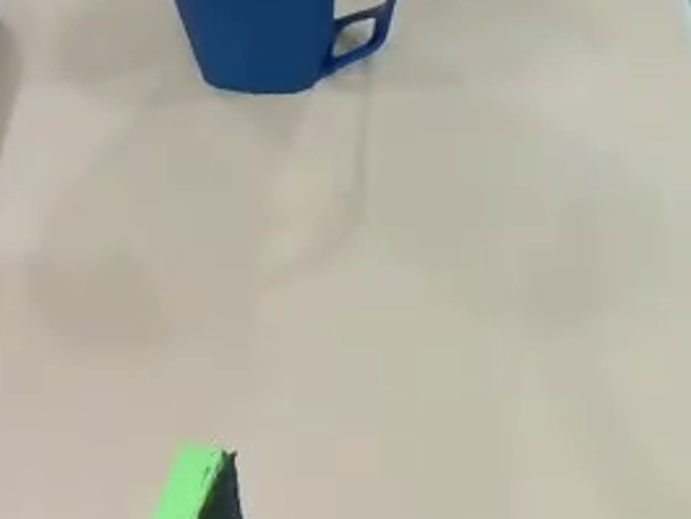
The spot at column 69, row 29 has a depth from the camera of 394 mm.
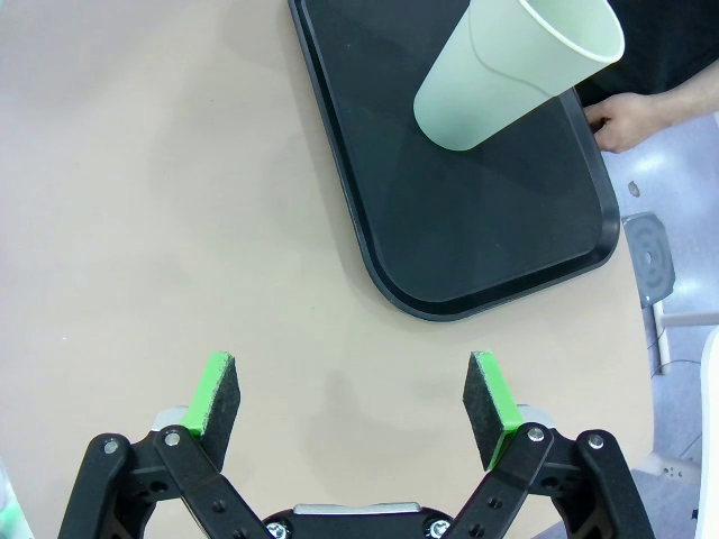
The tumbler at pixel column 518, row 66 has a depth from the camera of 190 mm.
